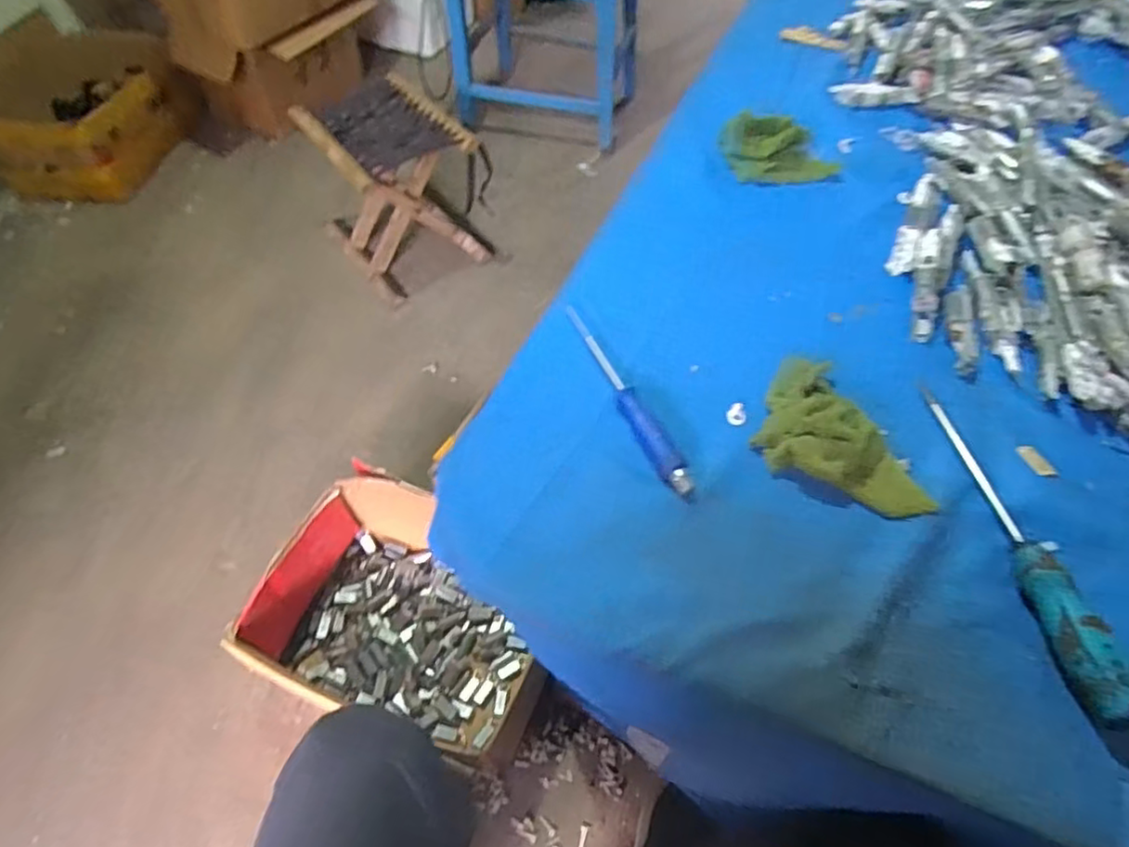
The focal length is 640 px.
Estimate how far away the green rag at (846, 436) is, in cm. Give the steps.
Endpoints: (786, 357), (914, 518)
Physical size ≈ 14.2 cm
Size in the image = √((914 − 786)² + (518 − 357)²) = 206 px
Distance = focal length × physical size / size in the image = 640 × 14.2 / 206 = 44.1 cm
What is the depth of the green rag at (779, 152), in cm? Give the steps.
Endpoints: (720, 152), (839, 167)
Physical size ≈ 12.0 cm
Size in the image = √((839 − 720)² + (167 − 152)²) = 120 px
Distance = focal length × physical size / size in the image = 640 × 12.0 / 120 = 64.0 cm
